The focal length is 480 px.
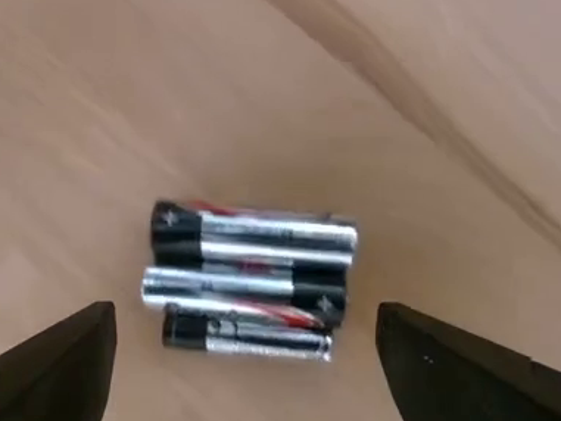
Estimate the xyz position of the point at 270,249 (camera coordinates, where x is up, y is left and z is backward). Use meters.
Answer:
(-0.009, 0.003, -0.112)

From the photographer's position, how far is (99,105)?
0.12 metres

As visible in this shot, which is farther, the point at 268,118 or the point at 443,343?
the point at 268,118

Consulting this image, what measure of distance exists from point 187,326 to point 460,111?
8.5 centimetres

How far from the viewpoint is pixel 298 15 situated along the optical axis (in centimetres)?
12.4

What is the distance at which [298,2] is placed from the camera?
4.87 inches

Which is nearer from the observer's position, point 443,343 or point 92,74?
point 443,343

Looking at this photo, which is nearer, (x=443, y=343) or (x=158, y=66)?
(x=443, y=343)

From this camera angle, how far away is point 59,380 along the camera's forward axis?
0.223 ft

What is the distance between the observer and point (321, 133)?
0.12 meters

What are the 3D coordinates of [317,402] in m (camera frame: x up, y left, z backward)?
(-0.051, -0.010, -0.126)

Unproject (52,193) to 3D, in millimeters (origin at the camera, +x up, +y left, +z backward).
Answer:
(5, 62, -124)

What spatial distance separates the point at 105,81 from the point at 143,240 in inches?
1.71

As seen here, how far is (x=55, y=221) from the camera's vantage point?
0.12 meters

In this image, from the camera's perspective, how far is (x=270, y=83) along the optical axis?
0.12 meters

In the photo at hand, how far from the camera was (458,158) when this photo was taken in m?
0.12

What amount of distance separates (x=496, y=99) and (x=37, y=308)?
131 millimetres

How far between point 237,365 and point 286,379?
13 mm

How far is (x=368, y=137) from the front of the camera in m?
0.12

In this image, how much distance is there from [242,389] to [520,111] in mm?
99
